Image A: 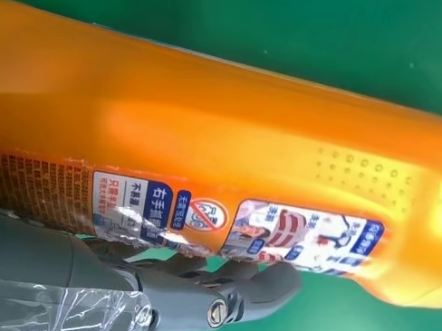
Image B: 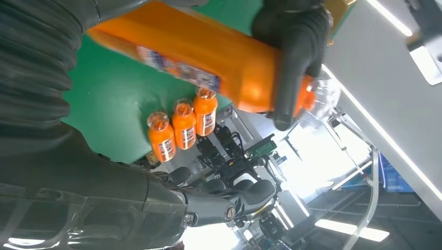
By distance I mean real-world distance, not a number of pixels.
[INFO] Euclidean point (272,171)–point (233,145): 0.456 m.
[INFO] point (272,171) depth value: 2.282 m.
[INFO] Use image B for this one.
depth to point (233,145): 2.303 m.
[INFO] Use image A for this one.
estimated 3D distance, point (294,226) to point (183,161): 0.052 m.
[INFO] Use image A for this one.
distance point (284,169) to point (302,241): 0.031 m.
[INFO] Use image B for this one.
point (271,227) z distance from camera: 2.357 m.
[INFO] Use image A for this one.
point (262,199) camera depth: 0.158 m.
